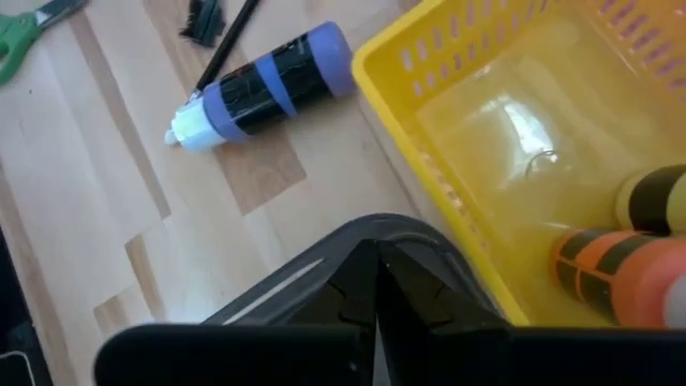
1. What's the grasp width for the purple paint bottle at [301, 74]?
That'd be about 0.029 metres.
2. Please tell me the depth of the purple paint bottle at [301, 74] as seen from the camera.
Somewhere near 0.163 metres.
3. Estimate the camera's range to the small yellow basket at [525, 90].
It's about 0.161 metres away.
